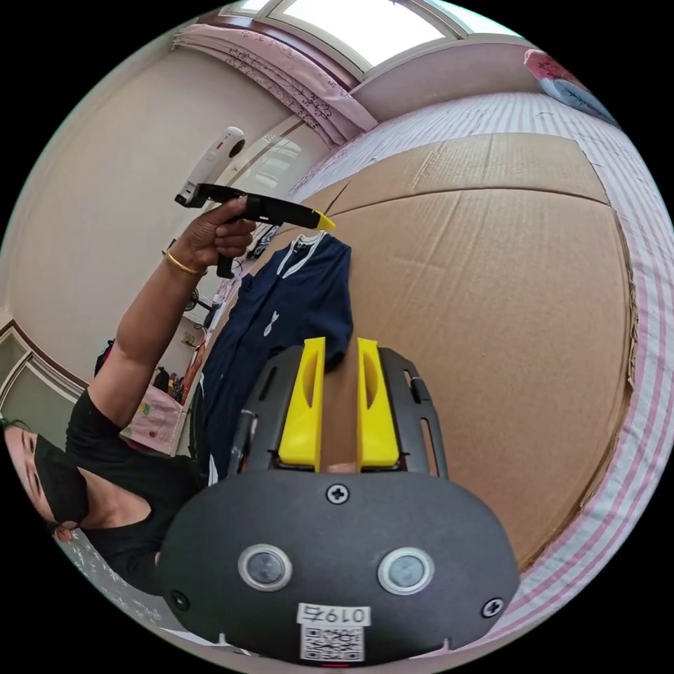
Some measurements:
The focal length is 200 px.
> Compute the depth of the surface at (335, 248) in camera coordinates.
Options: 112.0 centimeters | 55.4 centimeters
55.4 centimeters
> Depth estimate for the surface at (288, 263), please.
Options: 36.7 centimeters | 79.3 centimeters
79.3 centimeters
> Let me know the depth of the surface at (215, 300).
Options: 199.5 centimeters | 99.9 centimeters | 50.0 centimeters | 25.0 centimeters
199.5 centimeters
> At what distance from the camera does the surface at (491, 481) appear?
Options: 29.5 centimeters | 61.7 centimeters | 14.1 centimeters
14.1 centimeters
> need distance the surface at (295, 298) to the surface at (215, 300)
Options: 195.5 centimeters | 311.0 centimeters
195.5 centimeters
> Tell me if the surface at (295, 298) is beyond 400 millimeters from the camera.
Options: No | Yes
Yes
